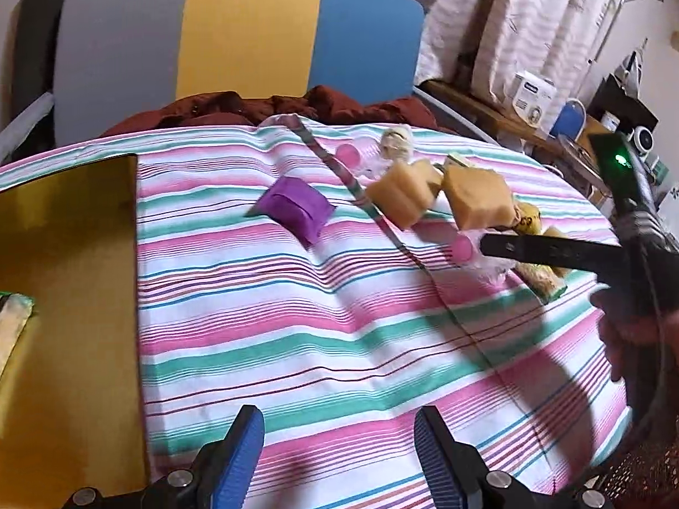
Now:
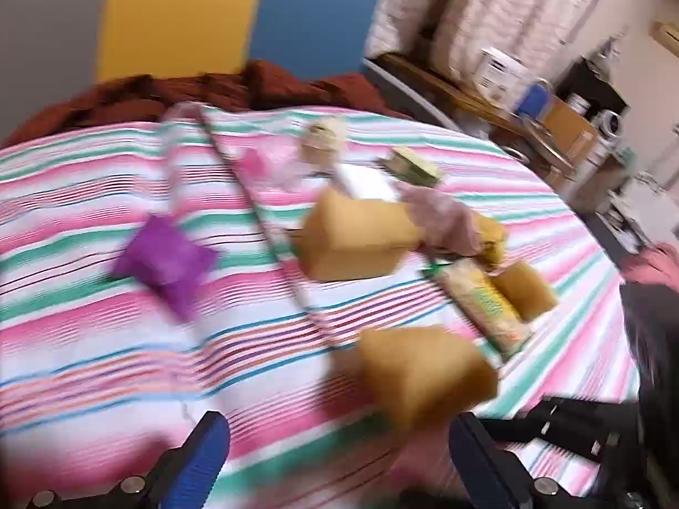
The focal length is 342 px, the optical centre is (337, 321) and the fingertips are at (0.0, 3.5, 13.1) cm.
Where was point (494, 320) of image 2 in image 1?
[535, 271]
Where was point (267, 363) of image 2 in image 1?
[376, 271]
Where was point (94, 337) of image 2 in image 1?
[241, 247]
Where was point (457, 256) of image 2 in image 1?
[504, 227]
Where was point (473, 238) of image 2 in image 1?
[514, 212]
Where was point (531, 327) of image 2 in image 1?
[564, 281]
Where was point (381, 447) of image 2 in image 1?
[462, 330]
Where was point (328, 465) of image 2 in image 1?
[427, 334]
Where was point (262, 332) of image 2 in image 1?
[370, 255]
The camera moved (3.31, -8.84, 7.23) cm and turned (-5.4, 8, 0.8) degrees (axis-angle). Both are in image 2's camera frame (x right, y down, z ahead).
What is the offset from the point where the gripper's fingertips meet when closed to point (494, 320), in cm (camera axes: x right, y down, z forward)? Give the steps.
Same point in image 1: (535, 271)
Lens distortion: too large to triangulate
Depth ≈ 27.2 cm
Right of the camera ≈ 13.4 cm
Down from the camera ≈ -0.1 cm
Offset = (right, down, depth) - fingertips = (13.4, -0.1, 27.2) - (0.0, 3.5, 13.1) = (13.4, -3.6, 14.1) cm
Between the fingers? no
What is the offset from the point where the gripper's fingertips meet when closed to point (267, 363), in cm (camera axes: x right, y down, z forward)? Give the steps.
Same point in image 1: (376, 271)
Lens distortion: small
With the camera's turn undone = (376, 271) rotated by (5.4, -8, -0.8) degrees = (327, 238)
Shift in y = 238 - 363 = -125 px
Pixels from centre = 238 - 321 = -83 px
Depth = (focal length · move down - pixels from centre · move ahead) / shift = (342 · (-8.84) - (-83) · 7.23) / (-125) = (-3023.28 - (-600.09)) / (-125) = -2423.19 / (-125) = 19.4 cm
Right of the camera = (x - centre x) · depth / focal length = (267 - 337) · 19.4 / 342 = -4.0 cm
Down from the camera = (y - centre y) · depth / focal length = (363 - 321) · 19.4 / 342 = 2.4 cm
Offset = (right, down, depth) - fingertips = (-4.0, 2.4, 19.4) - (0.0, 3.5, 13.1) = (-4.0, -1.1, 6.3) cm
Between the fingers? no
